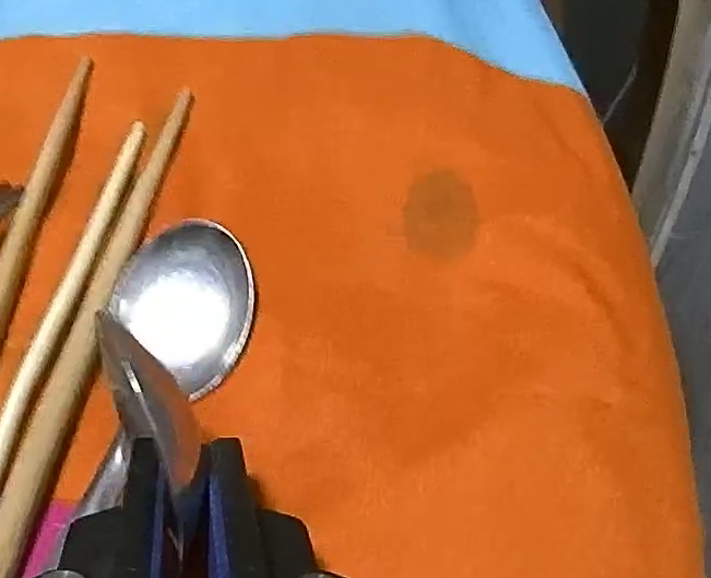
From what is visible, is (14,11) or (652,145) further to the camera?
(652,145)

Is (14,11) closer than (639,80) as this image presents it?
Yes

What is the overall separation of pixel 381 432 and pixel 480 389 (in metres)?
0.025

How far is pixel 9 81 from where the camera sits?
0.772 feet

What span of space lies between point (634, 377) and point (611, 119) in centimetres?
106.1

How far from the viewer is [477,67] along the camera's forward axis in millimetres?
234

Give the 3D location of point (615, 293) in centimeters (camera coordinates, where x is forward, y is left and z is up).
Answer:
(17.3, -7.1, -0.1)

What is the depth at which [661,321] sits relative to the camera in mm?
176

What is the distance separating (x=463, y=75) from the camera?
23.0 cm

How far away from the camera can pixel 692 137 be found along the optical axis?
31.63 inches

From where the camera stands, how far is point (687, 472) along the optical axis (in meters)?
0.146

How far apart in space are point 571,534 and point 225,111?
0.552ft

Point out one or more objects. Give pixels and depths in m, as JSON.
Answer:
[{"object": "steel spoon", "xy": [144, 394], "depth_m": 0.111}]

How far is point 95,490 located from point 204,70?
0.552 feet

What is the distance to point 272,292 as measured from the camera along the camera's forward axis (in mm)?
166

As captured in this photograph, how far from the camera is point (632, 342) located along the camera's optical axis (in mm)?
163

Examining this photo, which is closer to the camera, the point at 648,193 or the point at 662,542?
the point at 662,542

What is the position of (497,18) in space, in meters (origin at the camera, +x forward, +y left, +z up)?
(0.264, -0.065, 0.111)
